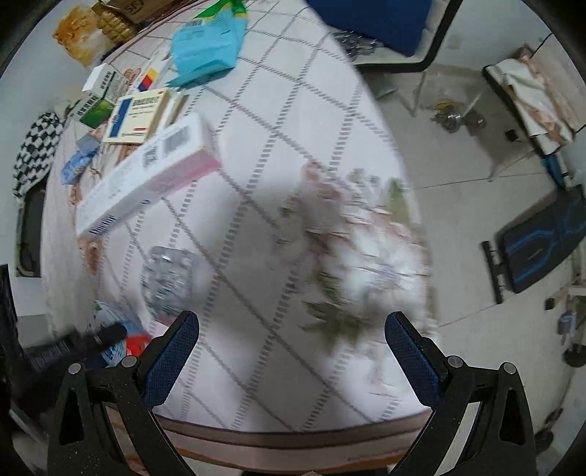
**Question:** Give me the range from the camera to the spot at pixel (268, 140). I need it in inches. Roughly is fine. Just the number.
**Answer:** 7

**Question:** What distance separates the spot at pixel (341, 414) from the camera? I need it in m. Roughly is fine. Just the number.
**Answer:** 0.15

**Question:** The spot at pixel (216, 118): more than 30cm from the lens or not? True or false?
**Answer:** false

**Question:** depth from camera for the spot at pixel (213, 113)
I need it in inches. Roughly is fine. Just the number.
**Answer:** 7

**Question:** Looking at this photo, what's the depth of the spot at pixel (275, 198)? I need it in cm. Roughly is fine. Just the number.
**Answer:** 17

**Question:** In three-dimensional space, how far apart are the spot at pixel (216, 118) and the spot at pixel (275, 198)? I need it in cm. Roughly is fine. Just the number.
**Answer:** 11

